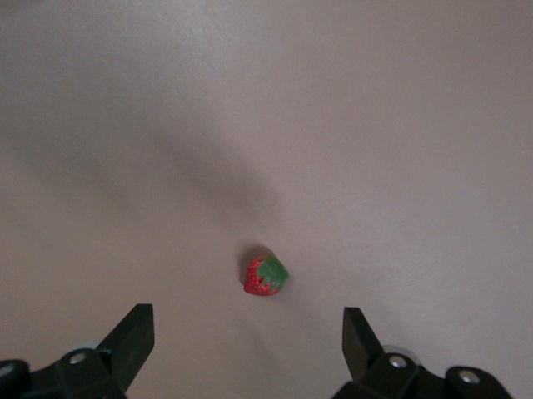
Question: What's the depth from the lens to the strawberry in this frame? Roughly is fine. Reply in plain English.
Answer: The strawberry appears at a camera distance of 25 centimetres.

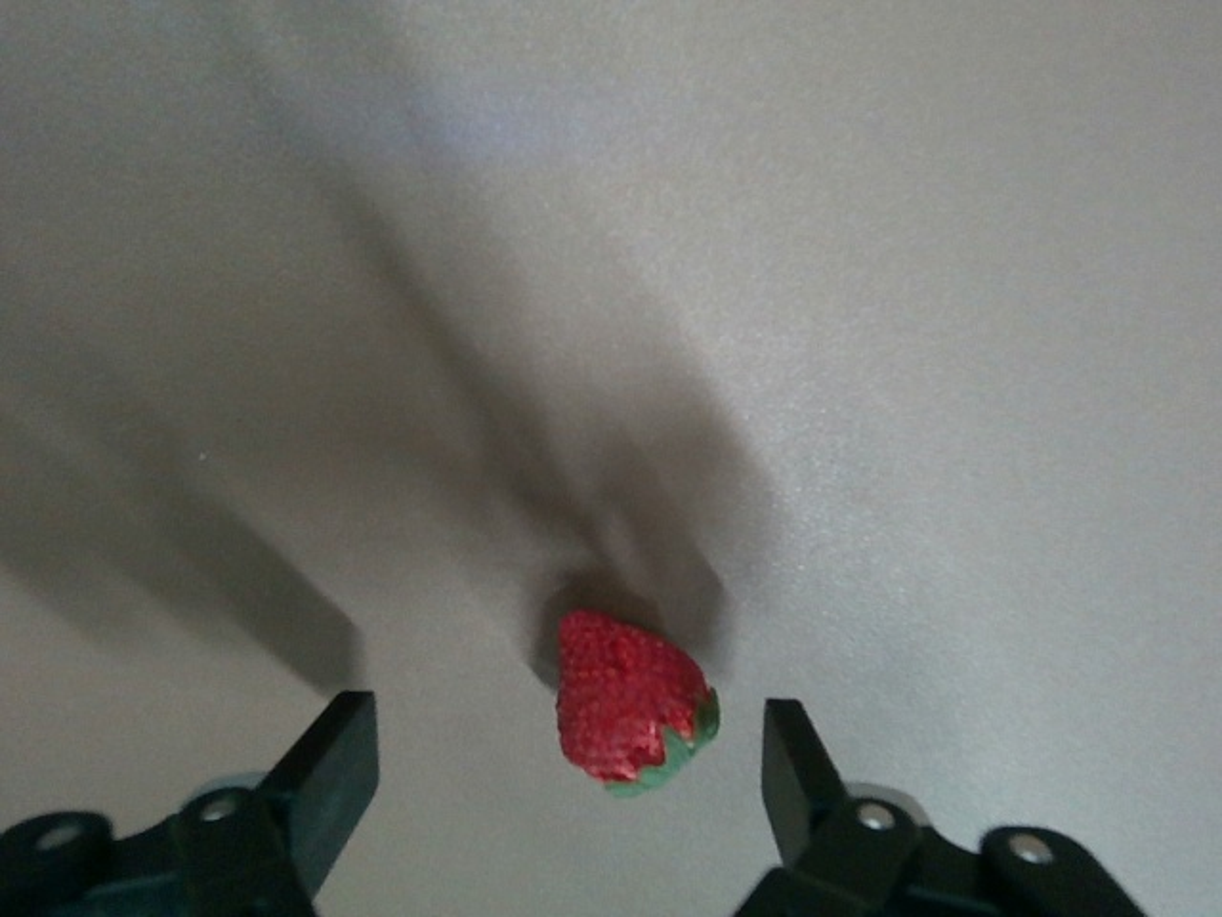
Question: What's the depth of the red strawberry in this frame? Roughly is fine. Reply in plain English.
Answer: The red strawberry appears at a camera distance of 14 centimetres.

